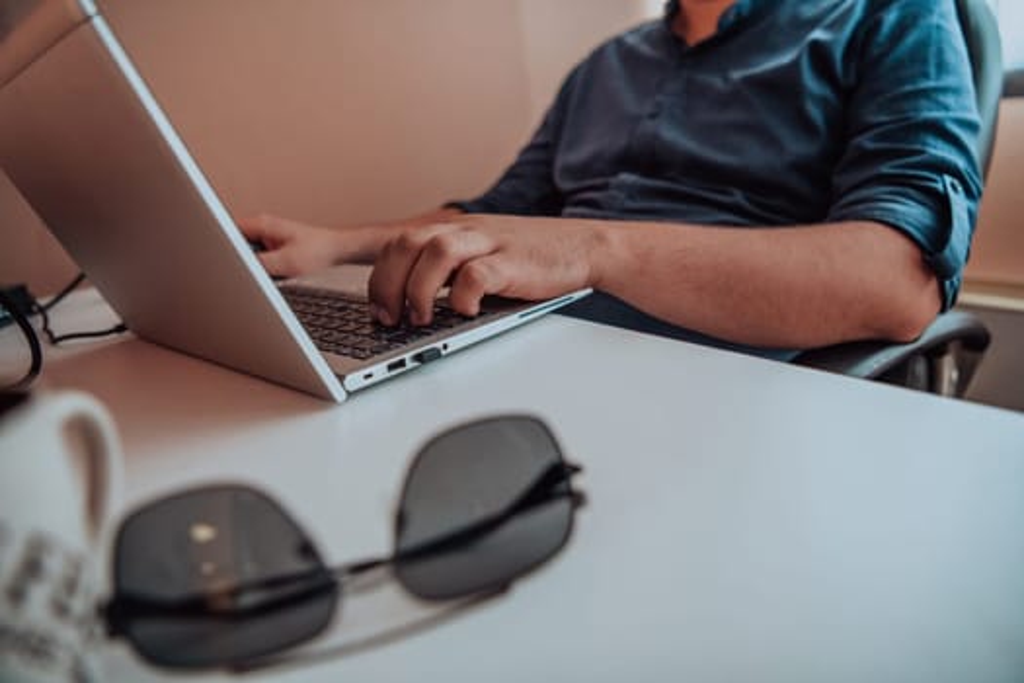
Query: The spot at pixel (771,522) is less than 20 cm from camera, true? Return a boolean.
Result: false
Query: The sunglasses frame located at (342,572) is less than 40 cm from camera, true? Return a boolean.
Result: true
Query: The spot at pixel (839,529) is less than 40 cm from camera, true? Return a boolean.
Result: true
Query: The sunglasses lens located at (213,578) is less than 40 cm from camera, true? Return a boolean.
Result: true
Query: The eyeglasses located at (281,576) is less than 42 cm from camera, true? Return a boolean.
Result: true
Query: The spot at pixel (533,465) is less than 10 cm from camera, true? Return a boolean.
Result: false
